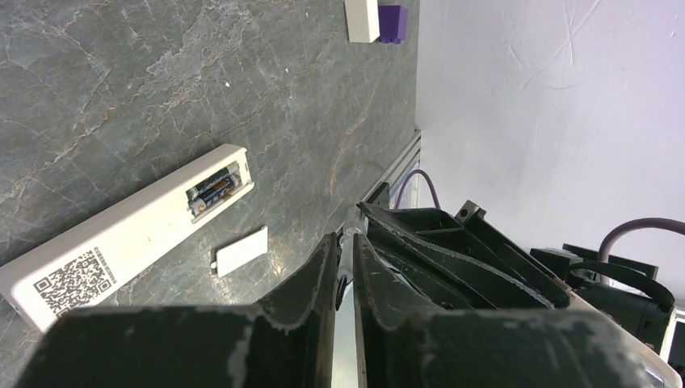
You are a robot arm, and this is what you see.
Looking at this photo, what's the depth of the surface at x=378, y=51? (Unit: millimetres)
476mm

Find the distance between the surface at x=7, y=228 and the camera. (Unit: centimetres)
15.5cm

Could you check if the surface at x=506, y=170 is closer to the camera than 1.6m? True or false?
True

